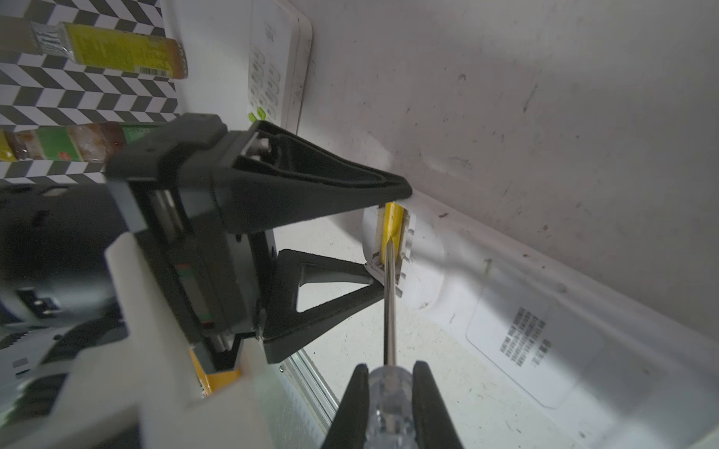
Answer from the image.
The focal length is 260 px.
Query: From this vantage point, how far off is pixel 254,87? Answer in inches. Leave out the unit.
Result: 8.7
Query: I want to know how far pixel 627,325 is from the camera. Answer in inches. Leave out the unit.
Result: 2.9
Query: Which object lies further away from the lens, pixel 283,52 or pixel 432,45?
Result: pixel 283,52
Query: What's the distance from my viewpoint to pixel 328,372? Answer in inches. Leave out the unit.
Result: 10.9
